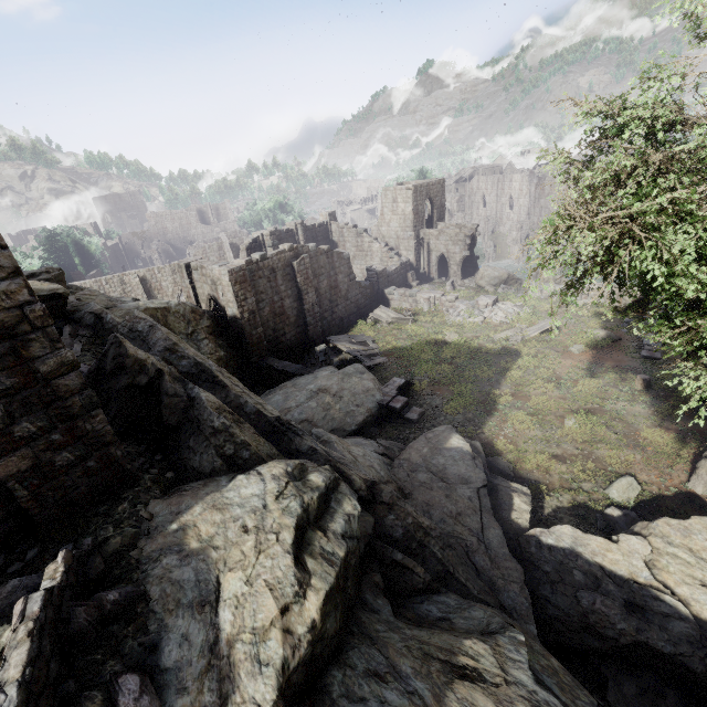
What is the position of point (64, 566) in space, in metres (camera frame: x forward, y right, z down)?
(3.88, -3.17, 2.33)

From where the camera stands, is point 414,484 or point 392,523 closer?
point 392,523

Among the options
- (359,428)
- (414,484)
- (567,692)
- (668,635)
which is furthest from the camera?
(359,428)

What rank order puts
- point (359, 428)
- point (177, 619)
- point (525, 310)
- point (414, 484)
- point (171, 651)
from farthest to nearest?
point (525, 310)
point (359, 428)
point (414, 484)
point (177, 619)
point (171, 651)

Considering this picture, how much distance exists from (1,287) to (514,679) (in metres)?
7.47

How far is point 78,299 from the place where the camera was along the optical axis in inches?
642

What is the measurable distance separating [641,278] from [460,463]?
23.0ft

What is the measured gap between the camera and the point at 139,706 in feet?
10.4

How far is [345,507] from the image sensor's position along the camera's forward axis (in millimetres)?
5727

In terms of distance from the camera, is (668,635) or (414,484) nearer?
(668,635)

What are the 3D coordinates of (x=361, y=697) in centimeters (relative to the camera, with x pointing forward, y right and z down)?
(376, 9, 366)

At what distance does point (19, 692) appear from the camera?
273cm

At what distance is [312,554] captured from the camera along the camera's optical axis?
15.4ft

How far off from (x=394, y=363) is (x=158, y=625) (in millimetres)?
18682

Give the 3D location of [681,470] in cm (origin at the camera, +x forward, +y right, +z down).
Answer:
(1154, 1069, 380)

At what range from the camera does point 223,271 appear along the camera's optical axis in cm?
1983

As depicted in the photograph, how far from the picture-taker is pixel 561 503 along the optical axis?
11.2 meters

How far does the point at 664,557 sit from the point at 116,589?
10029 mm

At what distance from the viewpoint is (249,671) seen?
11.5 ft

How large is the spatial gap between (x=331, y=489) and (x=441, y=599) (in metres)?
2.50

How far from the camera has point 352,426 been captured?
15961 millimetres

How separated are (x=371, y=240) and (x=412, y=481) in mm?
29623

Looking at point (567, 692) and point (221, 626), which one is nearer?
point (221, 626)
